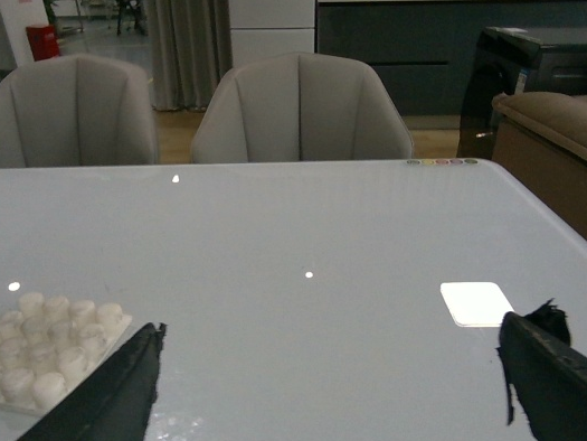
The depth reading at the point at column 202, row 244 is 63.0cm.
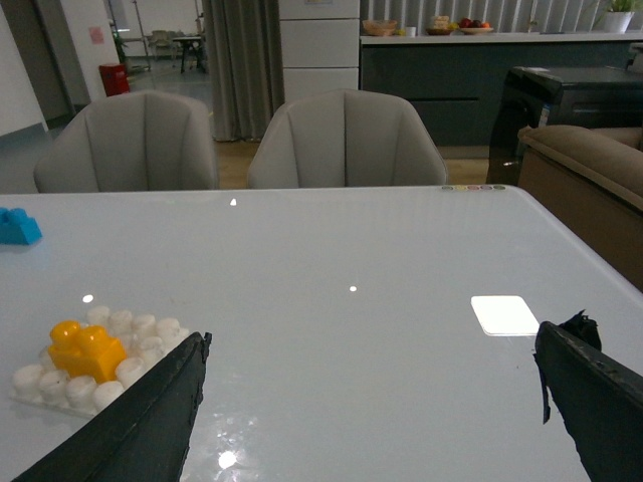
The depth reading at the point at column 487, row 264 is 61.3cm.
